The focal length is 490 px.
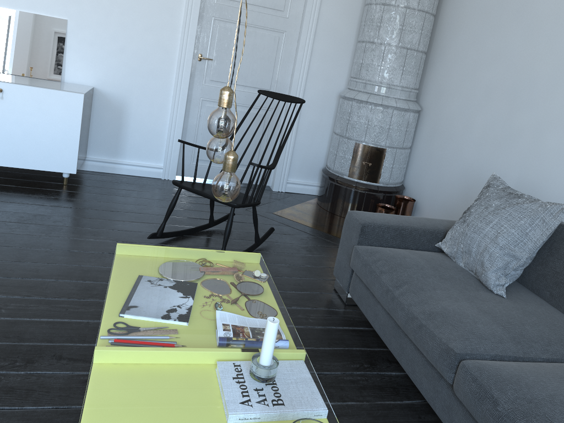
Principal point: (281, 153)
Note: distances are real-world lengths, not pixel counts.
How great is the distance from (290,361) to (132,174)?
25.8 ft

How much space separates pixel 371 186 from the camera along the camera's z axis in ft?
13.6

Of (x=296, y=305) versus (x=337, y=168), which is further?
(x=337, y=168)

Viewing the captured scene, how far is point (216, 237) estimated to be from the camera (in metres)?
3.27

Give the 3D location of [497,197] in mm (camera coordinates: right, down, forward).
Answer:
(1079, 219, 2426)

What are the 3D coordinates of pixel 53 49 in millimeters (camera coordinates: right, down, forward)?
(-1849, -841, 3928)

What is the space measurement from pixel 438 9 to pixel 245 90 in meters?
1.84

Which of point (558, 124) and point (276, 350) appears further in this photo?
point (276, 350)

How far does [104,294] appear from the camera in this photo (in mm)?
2314

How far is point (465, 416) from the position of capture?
63.8 inches

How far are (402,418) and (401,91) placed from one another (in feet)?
9.03

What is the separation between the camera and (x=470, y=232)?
2.38 metres

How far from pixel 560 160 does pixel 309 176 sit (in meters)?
2.38

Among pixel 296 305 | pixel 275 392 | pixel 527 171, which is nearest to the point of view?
pixel 296 305

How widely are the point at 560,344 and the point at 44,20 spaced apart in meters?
4.01

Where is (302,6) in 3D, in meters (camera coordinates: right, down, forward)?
(0.18, -1.34, 4.40)

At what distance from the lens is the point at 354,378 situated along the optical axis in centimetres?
203

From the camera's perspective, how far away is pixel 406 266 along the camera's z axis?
2320 mm

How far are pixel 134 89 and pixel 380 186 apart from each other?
2274 millimetres

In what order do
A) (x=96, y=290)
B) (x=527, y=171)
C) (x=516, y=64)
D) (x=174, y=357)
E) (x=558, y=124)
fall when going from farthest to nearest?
(x=174, y=357)
(x=516, y=64)
(x=527, y=171)
(x=558, y=124)
(x=96, y=290)

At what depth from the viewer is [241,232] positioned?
345 cm

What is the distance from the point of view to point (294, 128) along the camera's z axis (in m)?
4.57
